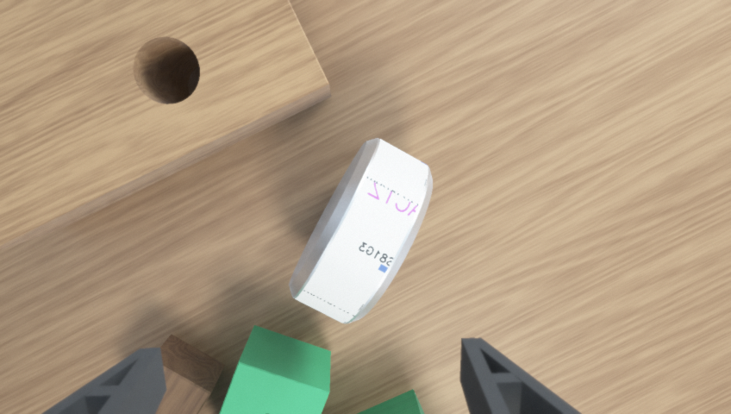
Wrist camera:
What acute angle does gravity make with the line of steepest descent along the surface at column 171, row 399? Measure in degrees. 90 degrees
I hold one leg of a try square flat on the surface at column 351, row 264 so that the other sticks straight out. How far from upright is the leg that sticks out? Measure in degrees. 9 degrees
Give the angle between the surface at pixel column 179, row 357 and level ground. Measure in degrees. 90 degrees
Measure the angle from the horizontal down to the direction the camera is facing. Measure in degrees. 81 degrees
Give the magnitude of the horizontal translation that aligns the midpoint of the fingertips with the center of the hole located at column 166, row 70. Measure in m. 0.095 meters
